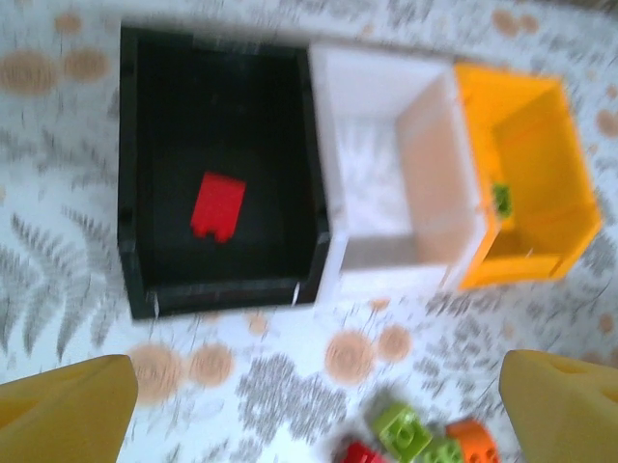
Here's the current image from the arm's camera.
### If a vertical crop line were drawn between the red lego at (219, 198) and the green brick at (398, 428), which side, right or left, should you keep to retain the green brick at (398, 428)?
Right

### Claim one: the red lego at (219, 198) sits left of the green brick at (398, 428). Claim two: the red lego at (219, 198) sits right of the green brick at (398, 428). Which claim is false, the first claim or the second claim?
The second claim

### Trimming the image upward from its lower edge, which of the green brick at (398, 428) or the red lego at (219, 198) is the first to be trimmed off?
The green brick

